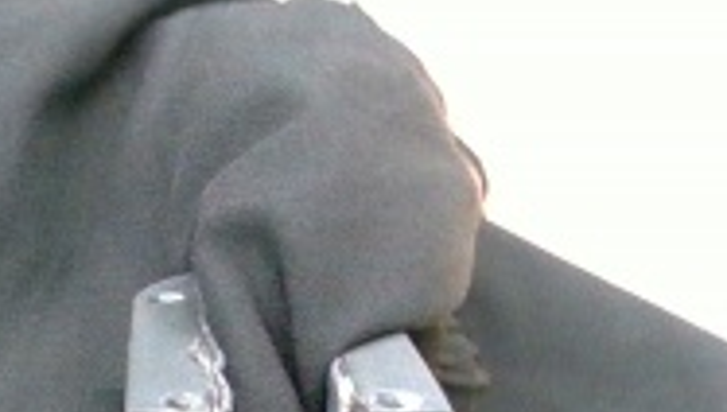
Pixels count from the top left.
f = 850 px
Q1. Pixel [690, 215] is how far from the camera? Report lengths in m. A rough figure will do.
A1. 0.25 m

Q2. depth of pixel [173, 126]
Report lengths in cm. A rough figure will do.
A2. 10 cm

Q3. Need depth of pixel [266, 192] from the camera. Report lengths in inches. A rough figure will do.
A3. 3 in

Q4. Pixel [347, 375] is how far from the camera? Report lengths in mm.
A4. 81 mm

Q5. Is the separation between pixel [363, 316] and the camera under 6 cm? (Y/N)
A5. N

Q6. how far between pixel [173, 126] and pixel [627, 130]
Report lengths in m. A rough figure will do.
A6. 0.20 m

